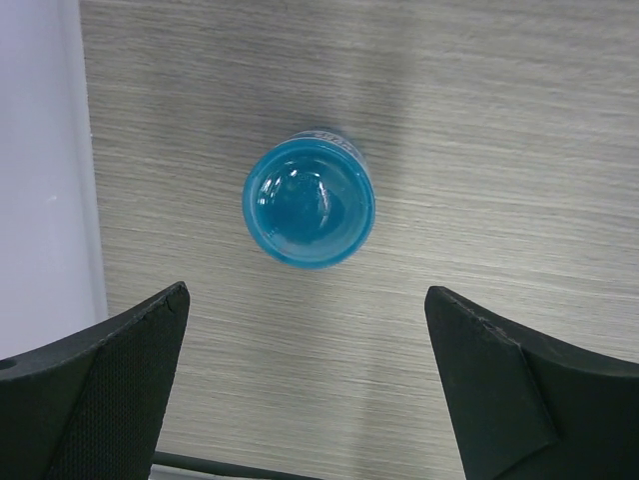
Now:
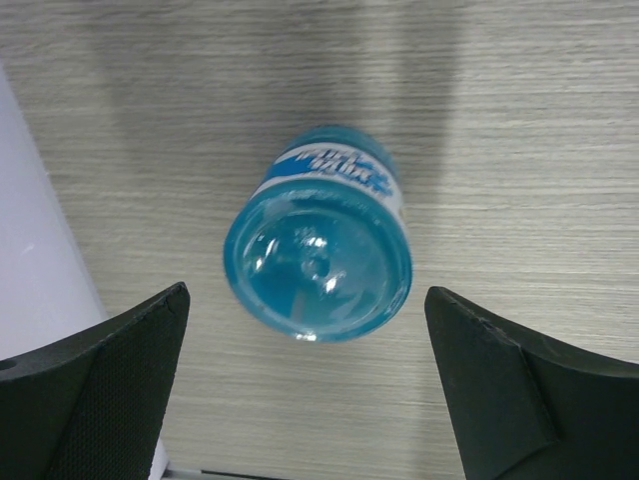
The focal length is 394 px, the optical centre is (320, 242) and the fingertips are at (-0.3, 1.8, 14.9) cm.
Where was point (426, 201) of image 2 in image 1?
[386, 195]
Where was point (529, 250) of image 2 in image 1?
[459, 243]
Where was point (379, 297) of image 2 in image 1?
[348, 242]
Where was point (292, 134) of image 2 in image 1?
[294, 130]
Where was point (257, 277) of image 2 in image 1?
[265, 207]
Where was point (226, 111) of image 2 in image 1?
[249, 106]
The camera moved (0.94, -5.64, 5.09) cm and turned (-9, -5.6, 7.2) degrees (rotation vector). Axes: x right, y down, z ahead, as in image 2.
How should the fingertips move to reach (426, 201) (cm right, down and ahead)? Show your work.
Match in image 1: (386, 195)
Lens distortion: small
With the camera's turn undone = (386, 195) rotated by (9, 5.6, -7.2) degrees = (418, 118)
Parallax in y = 118 - 201 = -83 px
Pixels from centre = 118 - 242 = -124 px
Depth = (focal length * move down - pixels from centre * move ahead) / parallax = (394 * (-5.64) - (-124) * 5.09) / (-83) = (-2222.16 - (-631.16)) / (-83) = -1591 / (-83) = 19.2 cm
Right of the camera = (x - centre x) * depth / focal length = (426 - 320) * 19.2 / 394 = 5.2 cm
Down from the camera = (y - centre y) * depth / focal length = (201 - 242) * 19.2 / 394 = -2.0 cm
Offset = (right, down, depth) - fingertips = (5.2, -2.0, 19.2) - (-0.3, 1.8, 14.9) = (5.5, -3.8, 4.3) cm
Would the fingertips close on that exact spot? no
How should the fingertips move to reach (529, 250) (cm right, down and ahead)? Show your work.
Match in image 1: (459, 243)
Lens distortion: small
With the camera's turn undone = (459, 243) rotated by (9, 5.6, -7.2) degrees = (502, 158)
Parallax in y = 158 - 250 = -92 px
Pixels from centre = 158 - 242 = -84 px
Depth = (focal length * move down - pixels from centre * move ahead) / parallax = (394 * (-5.64) - (-84) * 5.09) / (-92) = (-2222.16 - (-427.56)) / (-92) = -1794.6 / (-92) = 19.5 cm
Right of the camera ~ 10.5 cm
Down from the camera ~ 0.4 cm
Offset = (right, down, depth) - fingertips = (10.5, 0.4, 19.5) - (-0.3, 1.8, 14.9) = (10.8, -1.4, 4.6) cm
Would the fingertips close on that exact spot? no
